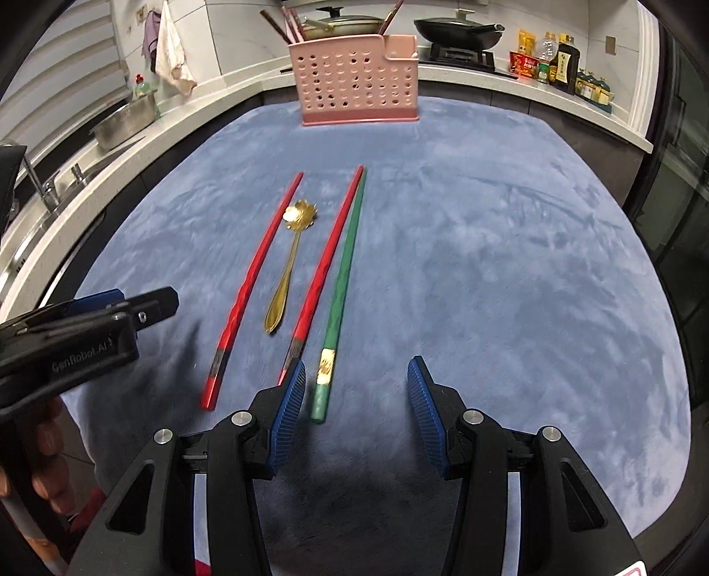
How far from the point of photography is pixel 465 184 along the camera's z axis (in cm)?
24.0

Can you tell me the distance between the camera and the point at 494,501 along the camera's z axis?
4.5 centimetres

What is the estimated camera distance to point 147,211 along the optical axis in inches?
11.55

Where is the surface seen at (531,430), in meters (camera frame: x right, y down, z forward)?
(0.093, 0.071, 0.113)

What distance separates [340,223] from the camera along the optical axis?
0.706ft

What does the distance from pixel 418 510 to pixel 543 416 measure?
83mm

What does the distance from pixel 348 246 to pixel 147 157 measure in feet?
1.53

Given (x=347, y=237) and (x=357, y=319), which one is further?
(x=347, y=237)

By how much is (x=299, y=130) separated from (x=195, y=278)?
300mm

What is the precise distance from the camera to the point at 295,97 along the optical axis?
2.168 feet

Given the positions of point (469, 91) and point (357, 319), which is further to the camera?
point (469, 91)

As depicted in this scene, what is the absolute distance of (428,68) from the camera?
519 millimetres

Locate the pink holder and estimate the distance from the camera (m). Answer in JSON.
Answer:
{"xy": [359, 84], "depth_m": 0.311}

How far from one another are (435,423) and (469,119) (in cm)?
47.1

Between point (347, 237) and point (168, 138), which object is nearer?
point (347, 237)

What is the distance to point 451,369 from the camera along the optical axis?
141mm

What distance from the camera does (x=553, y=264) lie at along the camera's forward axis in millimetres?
174

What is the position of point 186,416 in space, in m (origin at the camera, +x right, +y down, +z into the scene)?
(-0.105, 0.073, 0.135)
